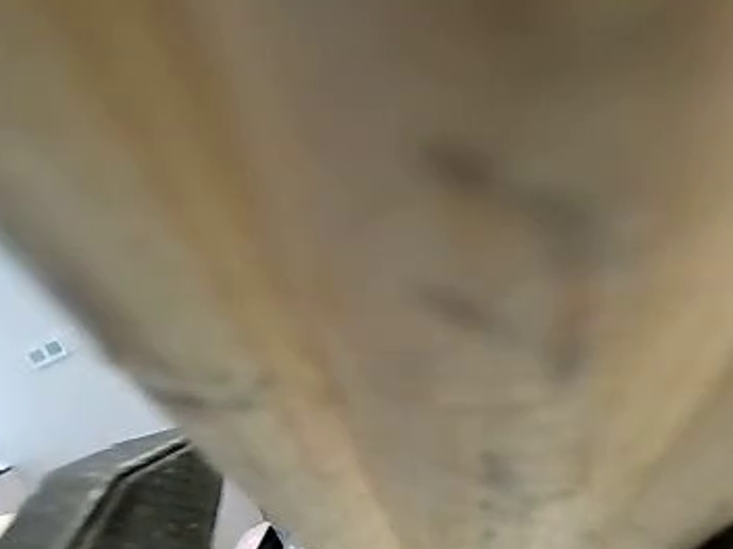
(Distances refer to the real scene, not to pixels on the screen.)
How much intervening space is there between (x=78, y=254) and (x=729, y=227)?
4.0 cm

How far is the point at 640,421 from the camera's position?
0.159ft

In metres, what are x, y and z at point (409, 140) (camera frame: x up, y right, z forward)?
(0.007, 0.002, 0.036)

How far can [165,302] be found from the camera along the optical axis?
0.045 metres

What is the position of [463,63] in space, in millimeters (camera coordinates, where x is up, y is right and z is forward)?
(10, 5, 34)

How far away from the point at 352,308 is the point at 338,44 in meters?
0.016

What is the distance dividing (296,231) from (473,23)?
1.5 centimetres

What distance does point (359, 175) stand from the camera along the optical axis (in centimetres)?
3.8

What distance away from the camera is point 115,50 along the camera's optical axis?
1.49 inches

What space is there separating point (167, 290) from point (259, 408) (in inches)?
0.51

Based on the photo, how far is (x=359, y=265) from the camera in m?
0.041

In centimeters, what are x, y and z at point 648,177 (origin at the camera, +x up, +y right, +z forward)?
(0.5, 1.6, 3.7)

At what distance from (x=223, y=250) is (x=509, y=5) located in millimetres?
22

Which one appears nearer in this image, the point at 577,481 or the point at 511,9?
the point at 511,9

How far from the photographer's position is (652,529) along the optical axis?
61 millimetres

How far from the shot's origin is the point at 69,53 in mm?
38

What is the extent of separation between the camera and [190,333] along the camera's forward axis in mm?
46

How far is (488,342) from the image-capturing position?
43 millimetres
